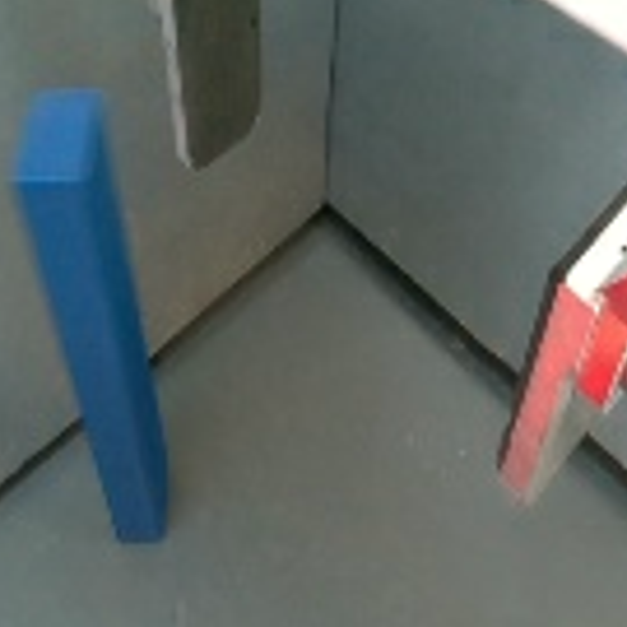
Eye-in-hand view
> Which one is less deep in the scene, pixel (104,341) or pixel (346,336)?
pixel (104,341)
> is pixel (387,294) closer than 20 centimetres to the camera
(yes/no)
no
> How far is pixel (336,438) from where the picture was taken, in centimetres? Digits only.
34.4
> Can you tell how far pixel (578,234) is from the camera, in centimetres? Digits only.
34.5
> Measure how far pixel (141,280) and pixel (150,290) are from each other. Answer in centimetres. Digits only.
0.6
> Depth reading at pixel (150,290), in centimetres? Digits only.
36.1
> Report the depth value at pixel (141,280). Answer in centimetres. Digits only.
35.8
